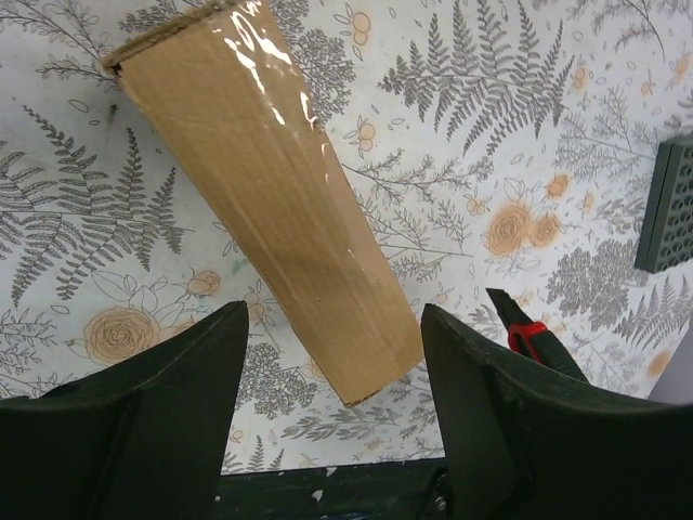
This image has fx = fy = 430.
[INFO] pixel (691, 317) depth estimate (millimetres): 523
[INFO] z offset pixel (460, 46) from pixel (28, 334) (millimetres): 36
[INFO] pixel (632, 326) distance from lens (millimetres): 476
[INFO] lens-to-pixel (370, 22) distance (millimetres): 239
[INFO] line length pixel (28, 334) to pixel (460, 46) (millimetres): 305
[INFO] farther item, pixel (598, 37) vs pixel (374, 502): pixel (374, 502)
